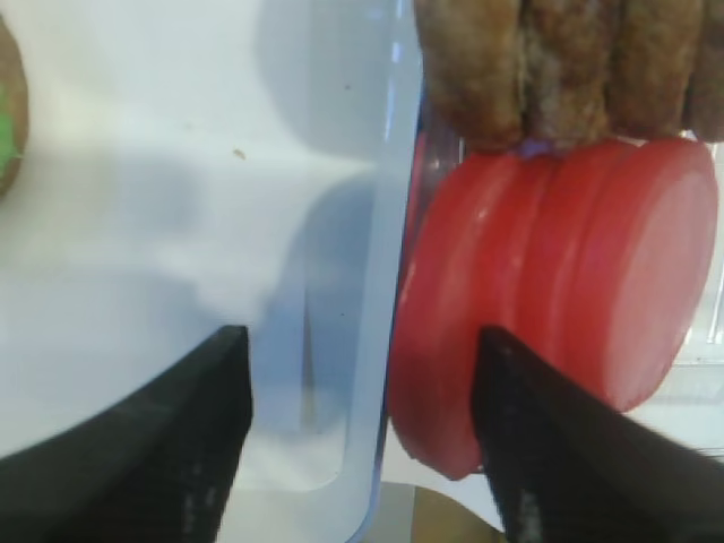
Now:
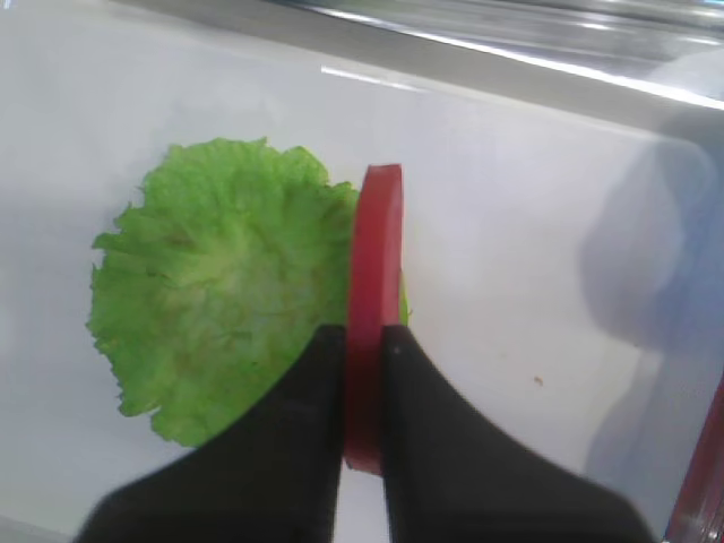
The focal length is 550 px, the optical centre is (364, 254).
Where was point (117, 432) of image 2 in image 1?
out of view
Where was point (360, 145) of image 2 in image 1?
out of view
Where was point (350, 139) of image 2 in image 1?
out of view
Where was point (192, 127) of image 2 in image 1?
out of view
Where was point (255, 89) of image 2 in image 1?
out of view
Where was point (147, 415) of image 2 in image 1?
out of view
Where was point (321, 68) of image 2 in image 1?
out of view
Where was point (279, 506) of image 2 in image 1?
on the gripper
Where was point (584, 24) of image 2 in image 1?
out of view
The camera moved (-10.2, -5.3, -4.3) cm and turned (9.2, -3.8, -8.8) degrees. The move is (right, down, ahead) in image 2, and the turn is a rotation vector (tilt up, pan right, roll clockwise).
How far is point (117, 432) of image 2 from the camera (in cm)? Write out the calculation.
In image 1: out of view, so can't triangulate
Depth ≈ 24.8 cm
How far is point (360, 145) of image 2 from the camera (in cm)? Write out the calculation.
In image 1: out of view, so can't triangulate
Depth ≈ 22.0 cm
